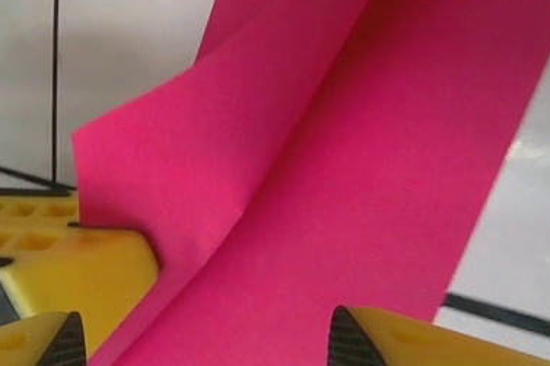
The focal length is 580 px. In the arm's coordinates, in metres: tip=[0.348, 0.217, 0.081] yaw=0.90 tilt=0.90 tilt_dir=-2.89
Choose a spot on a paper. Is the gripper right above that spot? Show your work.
Paper: at (310, 172)
Going straight down, the gripper lands at: (404, 271)
Offset right in the picture ≈ -0.024 m
Offset up in the picture ≈ 0.023 m
Picture right, in the arm's axes = (cos(yaw), sin(yaw)) = (cos(0.90), sin(0.90)) = (0.622, 0.783)
Picture up, in the arm's axes = (-sin(yaw), cos(yaw)) = (-0.783, 0.622)
Move = offset right · picture right + offset up · picture up = -0.024 · (0.622, 0.783) + 0.023 · (-0.783, 0.622) = (-0.033, -0.004) m
Target = tip + move = (0.348, 0.217) + (-0.033, -0.004) = (0.315, 0.213) m
Length of the move = √((-0.033)² + (-0.004)²) = 0.033 m
Lined up (within 0.02 m)? 0.033 ≥ 0.02, so no
